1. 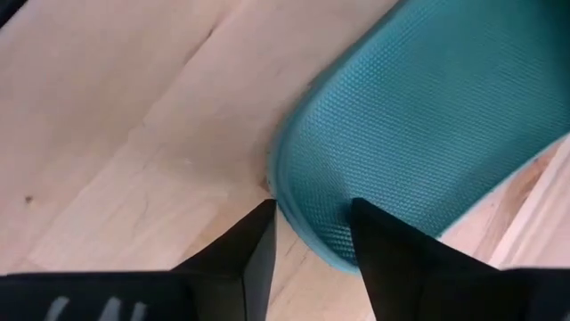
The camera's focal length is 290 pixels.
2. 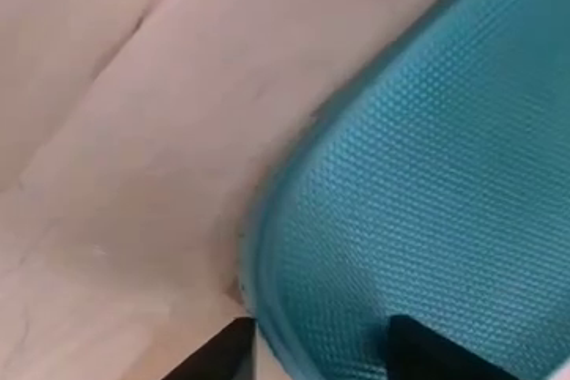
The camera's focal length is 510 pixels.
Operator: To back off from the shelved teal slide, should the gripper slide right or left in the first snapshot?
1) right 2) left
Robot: 2
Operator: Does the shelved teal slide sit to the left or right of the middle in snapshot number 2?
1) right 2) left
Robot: 1
